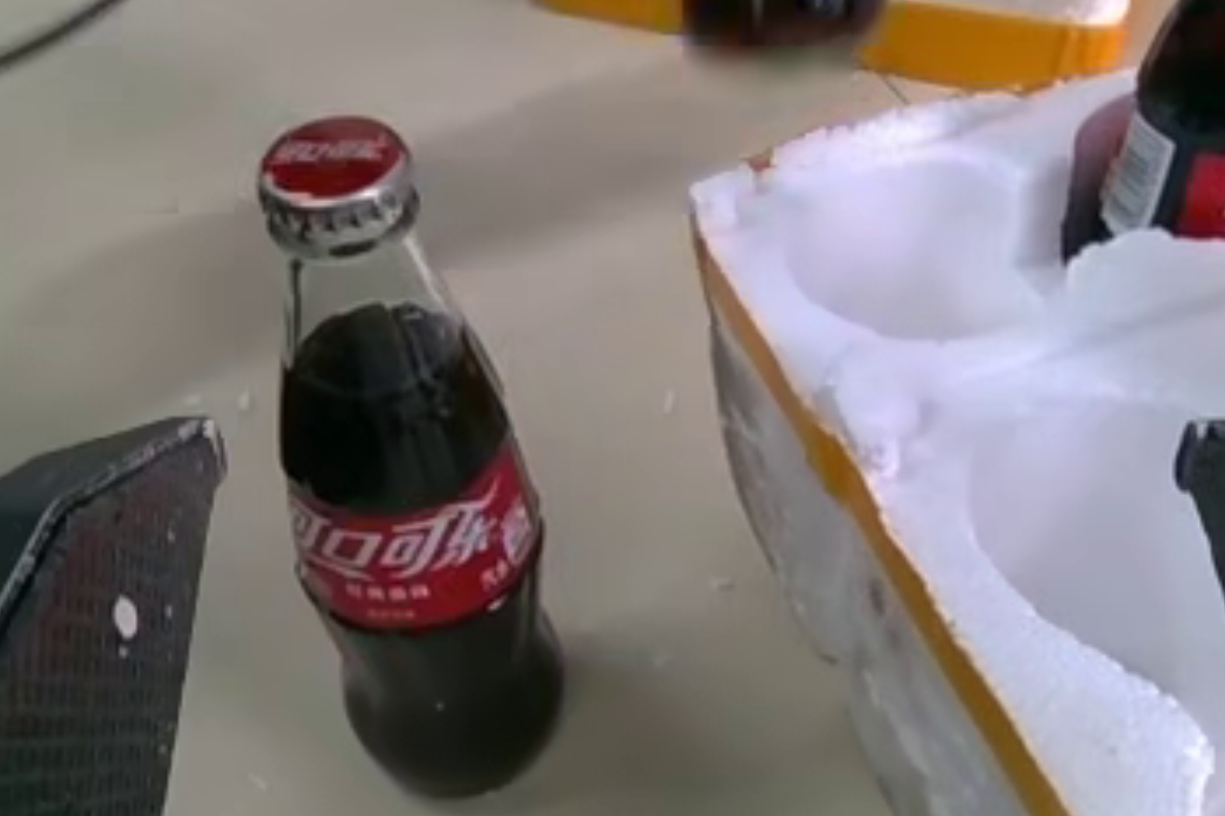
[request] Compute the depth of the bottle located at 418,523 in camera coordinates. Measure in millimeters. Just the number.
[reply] 281
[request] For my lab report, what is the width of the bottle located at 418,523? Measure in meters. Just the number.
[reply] 0.048
